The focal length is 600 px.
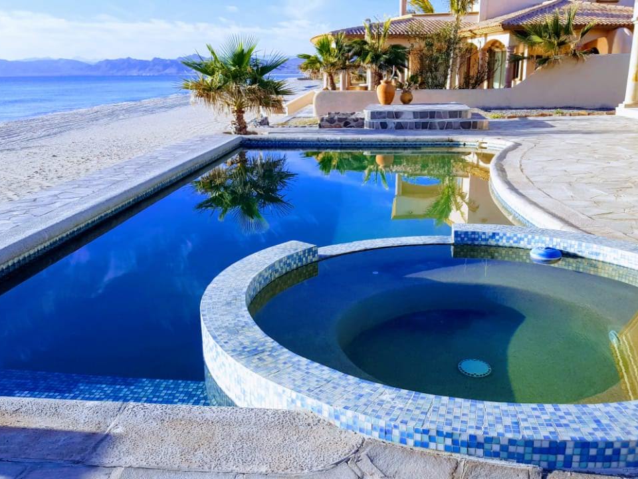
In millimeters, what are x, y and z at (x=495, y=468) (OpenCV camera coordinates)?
(720, 934, 2416)

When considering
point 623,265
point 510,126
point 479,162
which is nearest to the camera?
point 623,265

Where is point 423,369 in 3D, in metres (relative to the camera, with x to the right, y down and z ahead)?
(0.68, 0.84, 3.87)

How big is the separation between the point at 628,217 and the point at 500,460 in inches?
184

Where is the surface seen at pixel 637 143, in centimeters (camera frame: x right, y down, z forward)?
(634, -191, 1169)

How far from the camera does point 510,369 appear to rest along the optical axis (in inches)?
150

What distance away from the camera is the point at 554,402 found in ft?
11.4

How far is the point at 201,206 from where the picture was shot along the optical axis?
8544 millimetres

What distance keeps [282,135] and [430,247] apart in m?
8.73

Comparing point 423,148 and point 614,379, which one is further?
point 423,148

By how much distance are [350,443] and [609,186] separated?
6.51 metres

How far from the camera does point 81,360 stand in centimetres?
429

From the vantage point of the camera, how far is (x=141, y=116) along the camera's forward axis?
24.9 metres

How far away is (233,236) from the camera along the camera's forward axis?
23.3 ft

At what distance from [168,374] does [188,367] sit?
0.14m

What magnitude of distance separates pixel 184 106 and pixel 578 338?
29268 millimetres

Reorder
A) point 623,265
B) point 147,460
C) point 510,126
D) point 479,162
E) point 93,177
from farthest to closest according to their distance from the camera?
point 510,126
point 479,162
point 93,177
point 623,265
point 147,460

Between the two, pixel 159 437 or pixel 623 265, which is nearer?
pixel 159 437

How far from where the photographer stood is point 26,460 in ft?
8.28

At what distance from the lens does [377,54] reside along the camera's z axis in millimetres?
19069

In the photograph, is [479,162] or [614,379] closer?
[614,379]

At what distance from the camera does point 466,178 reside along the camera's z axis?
390 inches

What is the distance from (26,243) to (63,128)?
15841 mm
